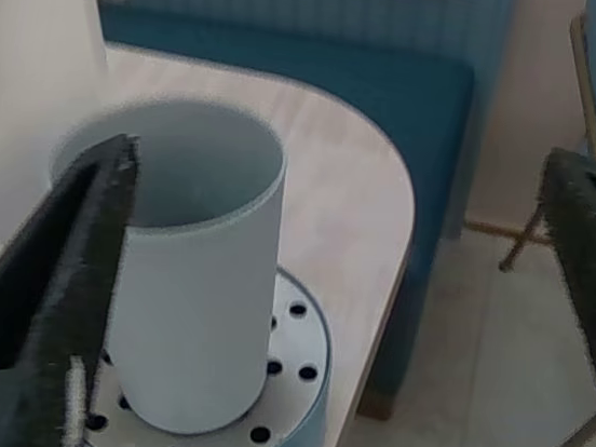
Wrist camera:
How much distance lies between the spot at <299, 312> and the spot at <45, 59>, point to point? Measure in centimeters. About 15.6 centimeters apart.
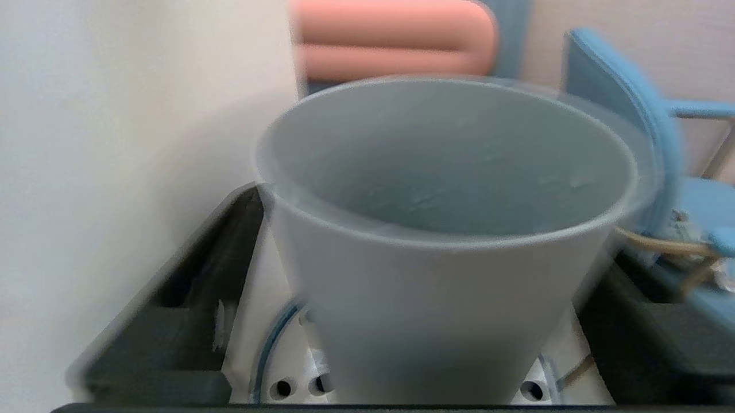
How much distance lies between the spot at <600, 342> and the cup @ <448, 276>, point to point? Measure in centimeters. About 5.1 centimeters apart.
